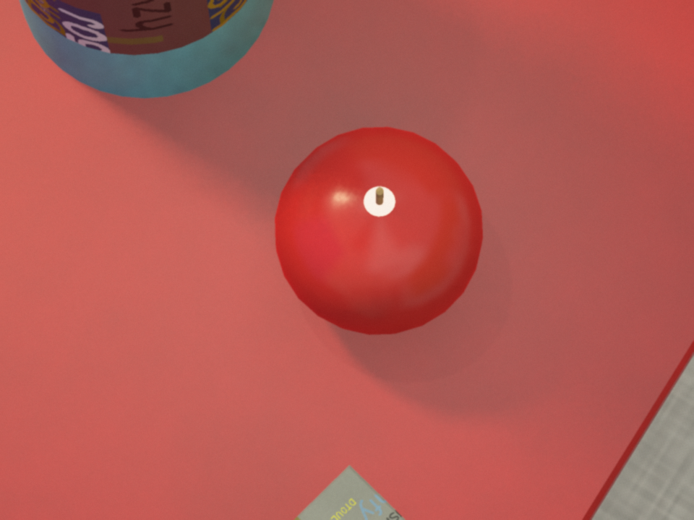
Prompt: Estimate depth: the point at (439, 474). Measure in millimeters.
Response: Roughly 805 mm from the viewpoint.

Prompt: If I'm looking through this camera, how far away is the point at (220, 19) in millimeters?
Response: I'd say 801 mm.

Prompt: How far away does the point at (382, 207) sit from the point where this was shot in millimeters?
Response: I'd estimate 767 mm.

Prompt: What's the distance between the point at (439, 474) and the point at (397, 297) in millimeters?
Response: They're about 68 mm apart.

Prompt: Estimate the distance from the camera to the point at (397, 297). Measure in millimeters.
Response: The point at (397, 297) sits about 772 mm away.

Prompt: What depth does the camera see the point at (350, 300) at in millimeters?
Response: The camera is 774 mm from the point at (350, 300).

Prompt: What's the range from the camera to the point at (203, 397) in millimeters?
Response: It's about 813 mm away.

